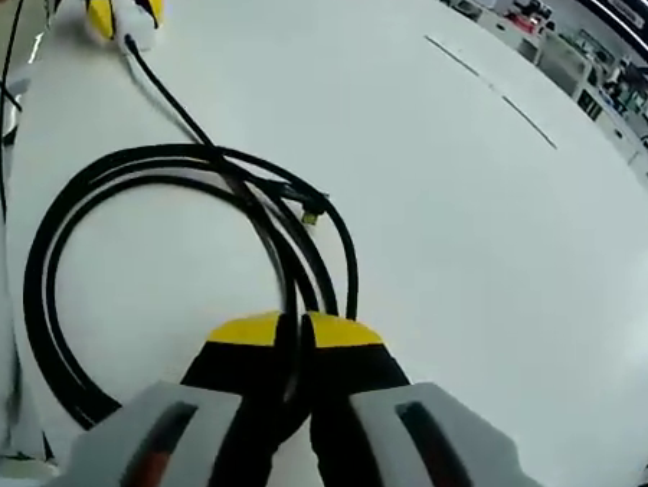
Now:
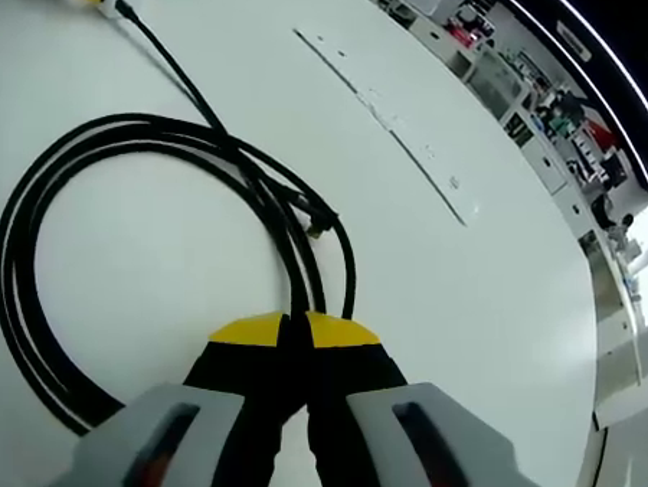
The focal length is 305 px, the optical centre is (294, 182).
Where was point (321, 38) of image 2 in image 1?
[442, 41]
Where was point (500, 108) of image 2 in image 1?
[570, 88]
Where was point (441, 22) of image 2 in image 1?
[503, 12]
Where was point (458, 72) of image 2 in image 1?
[529, 58]
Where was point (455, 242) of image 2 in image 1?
[554, 156]
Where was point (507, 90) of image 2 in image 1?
[573, 68]
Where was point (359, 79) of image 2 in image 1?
[475, 67]
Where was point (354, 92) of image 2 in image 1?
[476, 75]
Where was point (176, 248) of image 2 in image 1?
[447, 134]
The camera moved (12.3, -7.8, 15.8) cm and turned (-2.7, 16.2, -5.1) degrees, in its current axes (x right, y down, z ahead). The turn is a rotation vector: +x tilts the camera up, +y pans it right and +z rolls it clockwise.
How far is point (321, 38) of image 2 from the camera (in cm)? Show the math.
Match in image 1: (442, 41)
Lens distortion: too large to triangulate
Depth ≈ 37.7 cm
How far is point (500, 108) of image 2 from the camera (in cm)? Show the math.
Match in image 1: (570, 88)
Lens distortion: too large to triangulate
Depth ≈ 151.9 cm
